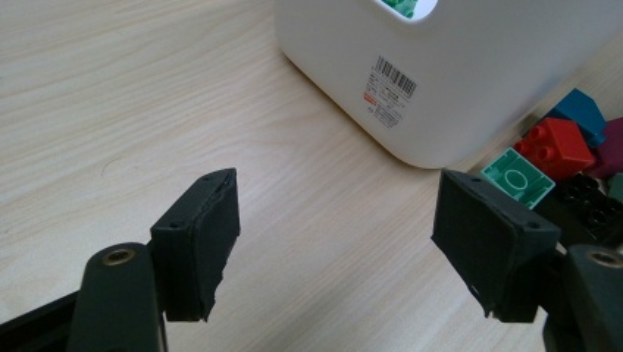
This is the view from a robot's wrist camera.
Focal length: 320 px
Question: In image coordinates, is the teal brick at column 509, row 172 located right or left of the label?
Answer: right

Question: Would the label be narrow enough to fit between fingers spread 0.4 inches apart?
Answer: no

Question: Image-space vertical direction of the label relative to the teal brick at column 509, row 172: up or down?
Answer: up

